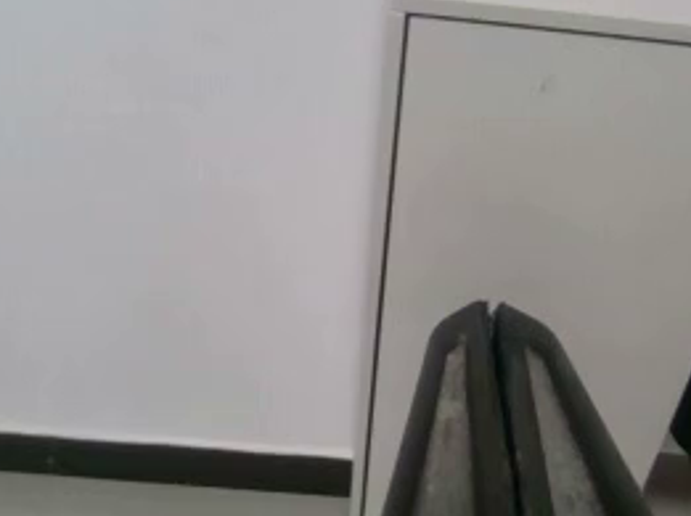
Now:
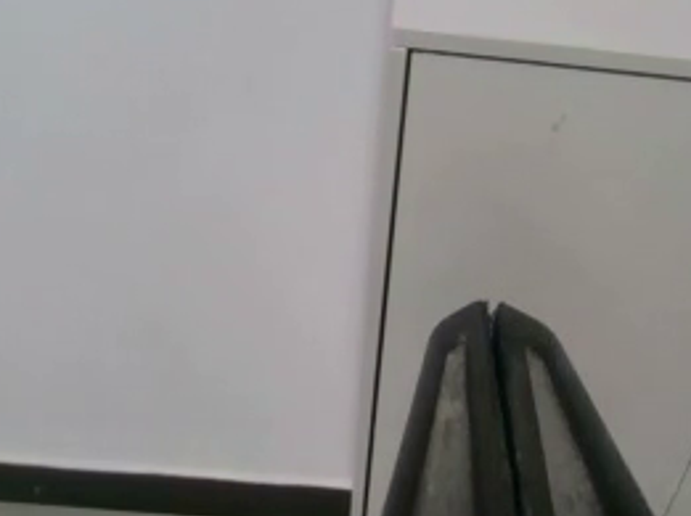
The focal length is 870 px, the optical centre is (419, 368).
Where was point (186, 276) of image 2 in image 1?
[195, 249]
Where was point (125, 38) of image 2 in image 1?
[139, 17]
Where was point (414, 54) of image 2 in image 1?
[411, 18]
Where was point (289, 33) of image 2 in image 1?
[295, 12]
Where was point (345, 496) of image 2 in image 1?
[347, 466]
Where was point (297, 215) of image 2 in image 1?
[302, 189]
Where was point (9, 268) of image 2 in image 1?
[25, 241]
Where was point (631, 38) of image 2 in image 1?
[612, 5]
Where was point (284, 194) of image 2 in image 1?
[289, 168]
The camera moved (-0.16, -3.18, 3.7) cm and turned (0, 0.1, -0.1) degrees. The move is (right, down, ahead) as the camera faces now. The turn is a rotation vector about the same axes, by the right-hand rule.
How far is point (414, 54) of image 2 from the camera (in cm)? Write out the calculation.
Same point in image 1: (411, 18)
Lens distortion: small
Corrected for the turn = (411, 18) rotated by (0, -0.1, 0.1) degrees = (410, 18)
Parallax in y = 18 - 54 = -36 px
Pixels from centre = 18 - 368 = -350 px
Depth = (focal length * move down - pixels from centre * move ahead) / parallax = (870 * (-3.18) - (-350) * 3.7) / (-36) = (-2766.6 - (-1295)) / (-36) = -1471.6 / (-36) = 40.9 cm
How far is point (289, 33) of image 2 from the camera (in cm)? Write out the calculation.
Same point in image 1: (295, 12)
Lens distortion: small
Corrected for the turn = (295, 12) rotated by (0, -0.1, 0.1) degrees = (294, 12)
Parallax in y = 12 - 33 = -21 px
Pixels from centre = 12 - 368 = -356 px
Depth = (focal length * move down - pixels from centre * move ahead) / parallax = (870 * (-3.18) - (-356) * 3.7) / (-21) = (-2766.6 - (-1317.2)) / (-21) = -1449.4 / (-21) = 69.0 cm
